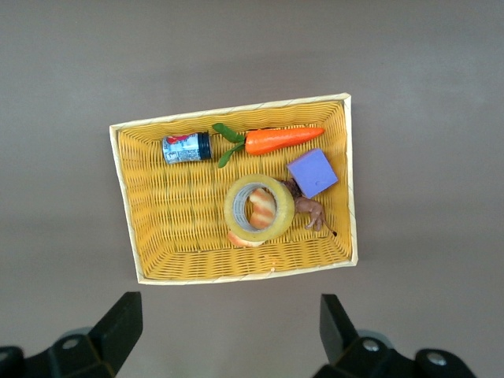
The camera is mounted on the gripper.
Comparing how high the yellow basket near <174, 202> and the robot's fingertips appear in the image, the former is higher.
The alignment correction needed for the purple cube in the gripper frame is 0.107m to the right and 0.054m up.
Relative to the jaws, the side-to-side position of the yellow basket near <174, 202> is 0.134m to the left.
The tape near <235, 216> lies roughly 0.348m from the fingertips.
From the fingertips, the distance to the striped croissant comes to 0.376m.
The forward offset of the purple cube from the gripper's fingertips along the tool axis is 0.346m.
